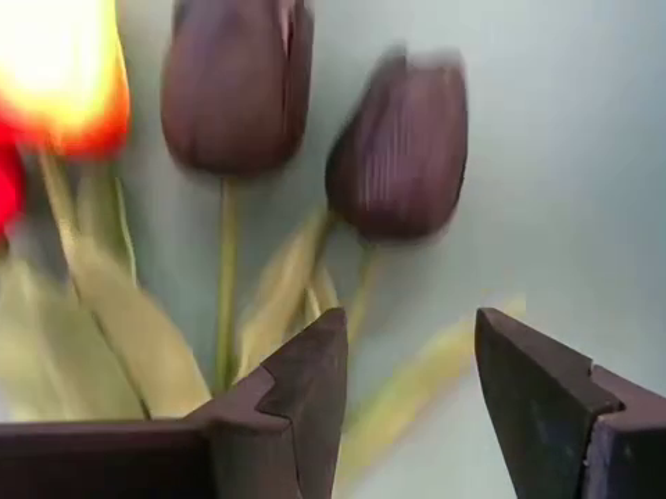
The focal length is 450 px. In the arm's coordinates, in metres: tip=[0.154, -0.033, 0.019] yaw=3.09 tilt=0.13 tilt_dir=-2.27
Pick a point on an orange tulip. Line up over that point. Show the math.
Orange tulip: pixel (39, 71)
Where the gripper would land: (412, 299)
Error right in the image: about -0.078 m
Error up in the image: about 0.056 m
Image right, in the arm's axes = (cos(yaw), sin(yaw)) = (cos(3.09), sin(3.09)) = (-0.999, 0.052)
Image up, in the arm's axes = (-sin(yaw), cos(yaw)) = (-0.052, -0.999)
Move = error right * image right + error up * image up = -0.078 * (-0.999, 0.052) + 0.056 * (-0.052, -0.999) = (0.075, -0.060) m
Target = tip + move = (0.154, -0.033) + (0.075, -0.060) = (0.229, -0.093) m
Length of the move = sqrt(0.075^2 + (-0.060)^2) = 0.096 m
Lined up to begin with (within 0.02 m)? 0.096 >= 0.02, so no
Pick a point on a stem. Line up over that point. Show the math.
Stem: pixel (229, 201)
Where the gripper would land: (412, 299)
Error right in the image: about -0.048 m
Error up in the image: about 0.028 m
Image right, in the arm's axes = (cos(yaw), sin(yaw)) = (cos(3.09), sin(3.09)) = (-0.999, 0.052)
Image up, in the arm's axes = (-sin(yaw), cos(yaw)) = (-0.052, -0.999)
Move = error right * image right + error up * image up = -0.048 * (-0.999, 0.052) + 0.028 * (-0.052, -0.999) = (0.046, -0.030) m
Target = tip + move = (0.154, -0.033) + (0.046, -0.030) = (0.200, -0.063) m
Length of the move = sqrt(0.046^2 + (-0.030)^2) = 0.055 m
Lined up to begin with (within 0.02 m)? 0.055 >= 0.02, so no
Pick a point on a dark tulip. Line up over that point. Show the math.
Dark tulip: pixel (396, 161)
Where the gripper would land: (412, 299)
Error right in the image: about -0.008 m
Error up in the image: about 0.040 m
Image right, in the arm's axes = (cos(yaw), sin(yaw)) = (cos(3.09), sin(3.09)) = (-0.999, 0.052)
Image up, in the arm's axes = (-sin(yaw), cos(yaw)) = (-0.052, -0.999)
Move = error right * image right + error up * image up = -0.008 * (-0.999, 0.052) + 0.040 * (-0.052, -0.999) = (0.006, -0.040) m
Target = tip + move = (0.154, -0.033) + (0.006, -0.040) = (0.160, -0.073) m
Length of the move = sqrt(0.006^2 + (-0.040)^2) = 0.040 m
Lined up to begin with (within 0.02 m)? 0.040 >= 0.02, so no
